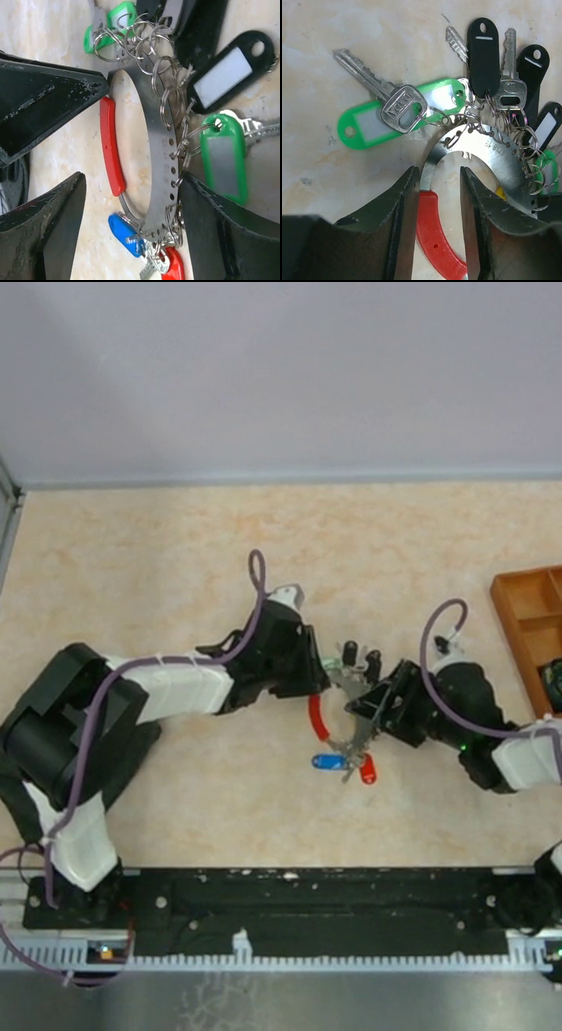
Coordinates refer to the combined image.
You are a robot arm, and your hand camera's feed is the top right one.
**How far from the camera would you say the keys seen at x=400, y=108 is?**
Seen from the camera, the keys seen at x=400, y=108 lies at a depth of 13.8 cm.

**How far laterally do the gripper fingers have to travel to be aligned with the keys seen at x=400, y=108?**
Relative to the jaws, the side-to-side position of the keys seen at x=400, y=108 is 2.1 cm left.

